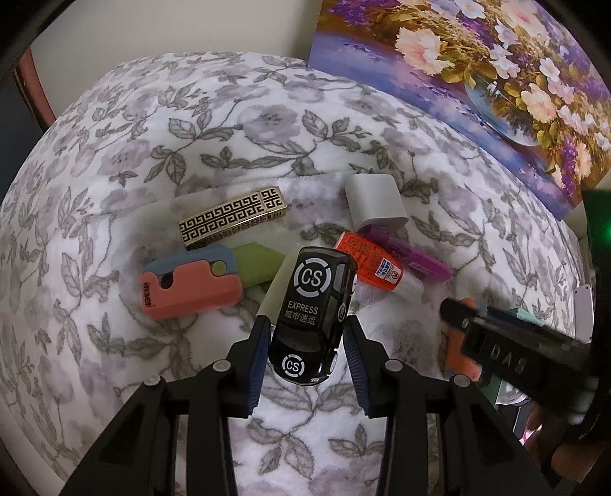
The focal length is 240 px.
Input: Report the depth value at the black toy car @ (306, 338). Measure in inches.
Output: ~4.0 in
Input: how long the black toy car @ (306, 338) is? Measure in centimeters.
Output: ~6.9 cm
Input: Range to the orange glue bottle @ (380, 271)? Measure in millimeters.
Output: ~156 mm
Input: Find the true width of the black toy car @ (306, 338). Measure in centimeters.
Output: ~3.0 cm
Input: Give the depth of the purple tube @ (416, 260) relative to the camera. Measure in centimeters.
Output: ~16.7 cm
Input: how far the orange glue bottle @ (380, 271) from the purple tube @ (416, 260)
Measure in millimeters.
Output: ~37 mm
